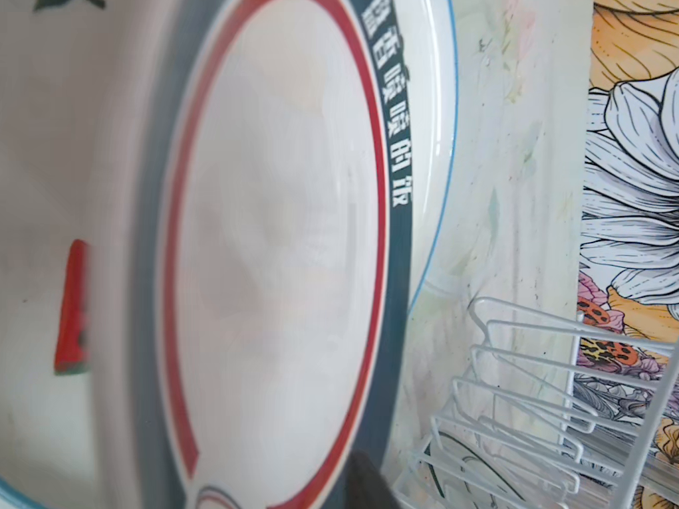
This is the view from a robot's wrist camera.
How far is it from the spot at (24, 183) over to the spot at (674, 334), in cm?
Straight line: 75.2 cm.
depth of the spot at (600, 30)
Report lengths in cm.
It's 42.6 cm away.
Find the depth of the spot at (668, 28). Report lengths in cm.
The depth is 40.1 cm.
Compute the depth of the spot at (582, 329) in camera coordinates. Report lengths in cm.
Roughly 65.7 cm.
